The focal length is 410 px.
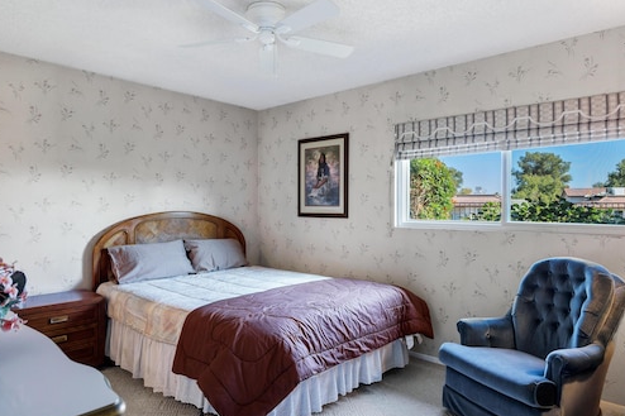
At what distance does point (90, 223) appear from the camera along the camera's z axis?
374 cm

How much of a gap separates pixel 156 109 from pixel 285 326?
2.78 metres

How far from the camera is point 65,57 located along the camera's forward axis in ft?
11.0

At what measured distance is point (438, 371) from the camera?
10.9ft

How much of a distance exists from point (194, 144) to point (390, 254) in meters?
2.35

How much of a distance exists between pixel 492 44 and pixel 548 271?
162cm

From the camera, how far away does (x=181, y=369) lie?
100.0 inches

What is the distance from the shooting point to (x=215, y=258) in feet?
13.9

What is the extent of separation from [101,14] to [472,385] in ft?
10.2

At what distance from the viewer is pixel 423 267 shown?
11.7 ft

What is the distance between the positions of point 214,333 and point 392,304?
138cm

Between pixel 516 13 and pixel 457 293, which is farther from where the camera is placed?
pixel 457 293

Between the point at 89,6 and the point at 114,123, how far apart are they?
154 cm

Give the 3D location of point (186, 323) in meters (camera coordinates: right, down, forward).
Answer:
(-0.79, 0.73, 2.65)

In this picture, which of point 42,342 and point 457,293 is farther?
point 457,293

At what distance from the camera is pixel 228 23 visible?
2.67 metres

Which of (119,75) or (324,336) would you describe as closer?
(324,336)

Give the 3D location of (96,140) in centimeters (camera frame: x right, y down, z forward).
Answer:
(-192, -60, 377)

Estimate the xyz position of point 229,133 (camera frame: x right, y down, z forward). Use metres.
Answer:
(-0.94, -0.85, 4.77)

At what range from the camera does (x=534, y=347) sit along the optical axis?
8.39ft

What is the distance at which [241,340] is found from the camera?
91.7 inches

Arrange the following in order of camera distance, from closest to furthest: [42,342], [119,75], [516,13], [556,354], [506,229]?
[42,342] → [556,354] → [516,13] → [506,229] → [119,75]

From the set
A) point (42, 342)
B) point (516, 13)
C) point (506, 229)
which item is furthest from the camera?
point (506, 229)
